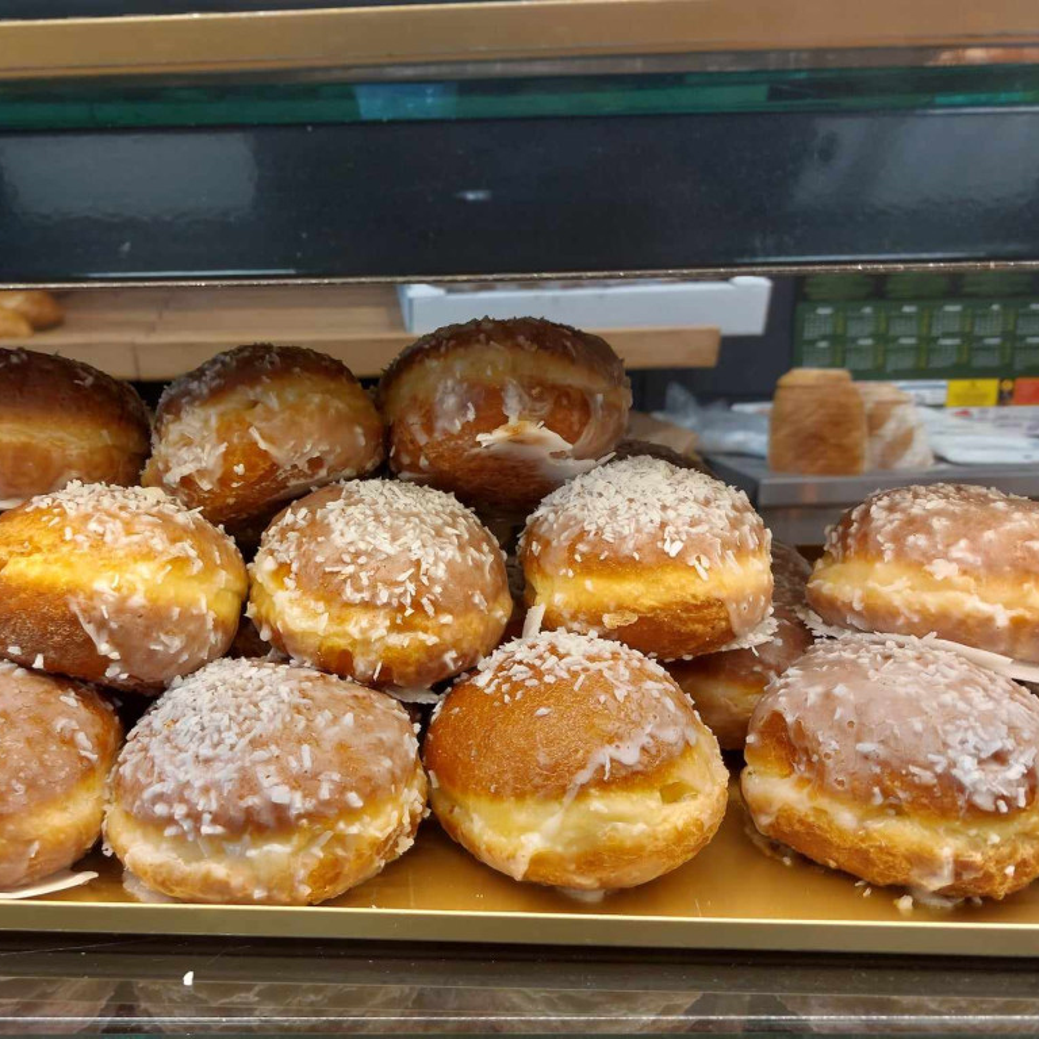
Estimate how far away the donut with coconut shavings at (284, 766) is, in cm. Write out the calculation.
Endpoints: (109, 780), (427, 780)
Real size ~ 8.9 cm
Size in the image = 427 - 109 = 318 px
Focal length ~ 1100 px
Depth = focal length * real size / size in the image = 1100 * 8.9 / 318 = 30.8 cm
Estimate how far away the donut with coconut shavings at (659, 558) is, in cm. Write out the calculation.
Endpoints: (517, 558), (771, 558)
Real size ~ 8.1 cm
Size in the image = 771 - 517 = 254 px
Depth = focal length * real size / size in the image = 1100 * 8.1 / 254 = 35.1 cm
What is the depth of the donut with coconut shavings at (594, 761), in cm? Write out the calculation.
Endpoints: (422, 761), (725, 763)
Real size ~ 8.6 cm
Size in the image = sqrt((725 - 422)**2 + (763 - 761)**2) = 303 px
Depth = focal length * real size / size in the image = 1100 * 8.6 / 303 = 31.2 cm
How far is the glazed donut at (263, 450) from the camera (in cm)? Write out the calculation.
Endpoints: (152, 438), (384, 438)
Real size ~ 7.9 cm
Size in the image = 384 - 152 = 232 px
Depth = focal length * real size / size in the image = 1100 * 7.9 / 232 = 37.5 cm
